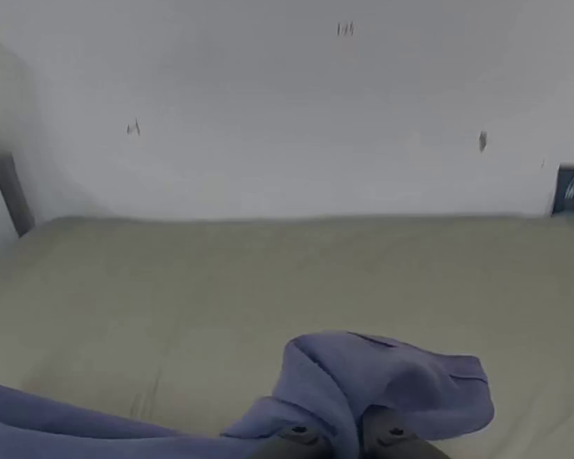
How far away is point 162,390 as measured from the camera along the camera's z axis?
1.878 ft

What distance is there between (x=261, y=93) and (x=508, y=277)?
0.731m

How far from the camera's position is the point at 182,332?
69.1 centimetres

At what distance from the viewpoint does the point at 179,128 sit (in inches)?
42.86

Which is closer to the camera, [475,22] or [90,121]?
[475,22]

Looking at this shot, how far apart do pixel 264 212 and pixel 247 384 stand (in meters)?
0.640

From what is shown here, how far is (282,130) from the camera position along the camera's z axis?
1.019 metres

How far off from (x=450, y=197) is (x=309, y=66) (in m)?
0.499

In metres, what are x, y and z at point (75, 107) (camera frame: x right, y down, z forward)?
(-0.688, -0.386, 1.142)

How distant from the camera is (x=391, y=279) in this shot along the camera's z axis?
751 millimetres

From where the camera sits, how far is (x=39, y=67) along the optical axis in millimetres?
1107

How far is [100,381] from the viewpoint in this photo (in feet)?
1.967

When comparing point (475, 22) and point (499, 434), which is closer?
point (499, 434)

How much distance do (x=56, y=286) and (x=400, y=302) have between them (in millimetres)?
804

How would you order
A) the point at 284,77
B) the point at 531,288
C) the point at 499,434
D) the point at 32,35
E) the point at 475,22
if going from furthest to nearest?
the point at 32,35 → the point at 284,77 → the point at 475,22 → the point at 531,288 → the point at 499,434

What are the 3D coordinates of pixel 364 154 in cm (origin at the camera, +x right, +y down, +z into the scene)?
(19.6, -19.3, 99.5)

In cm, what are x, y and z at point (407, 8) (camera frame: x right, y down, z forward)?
(26.3, -51.8, 80.4)

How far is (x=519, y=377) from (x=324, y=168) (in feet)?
2.340

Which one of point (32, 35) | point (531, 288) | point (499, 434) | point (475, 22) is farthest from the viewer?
point (32, 35)

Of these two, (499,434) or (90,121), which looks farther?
(90,121)

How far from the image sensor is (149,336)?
2.269 feet

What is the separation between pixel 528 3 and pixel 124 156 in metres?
1.195

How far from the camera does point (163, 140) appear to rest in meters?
1.120
